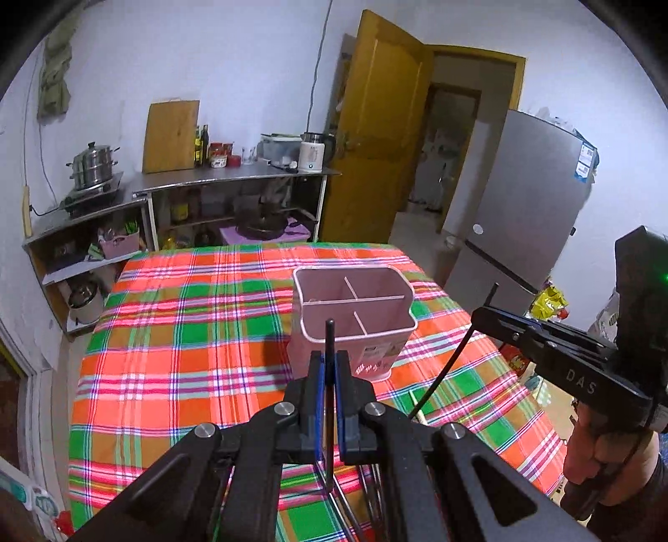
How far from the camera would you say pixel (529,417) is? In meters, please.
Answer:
0.315 m
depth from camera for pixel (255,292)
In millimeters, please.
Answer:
461 mm
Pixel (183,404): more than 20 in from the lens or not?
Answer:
nope
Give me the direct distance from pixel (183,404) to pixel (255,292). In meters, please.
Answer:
0.246 m
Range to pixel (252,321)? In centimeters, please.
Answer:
40.6 cm
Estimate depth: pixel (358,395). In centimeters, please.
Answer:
8.9 cm
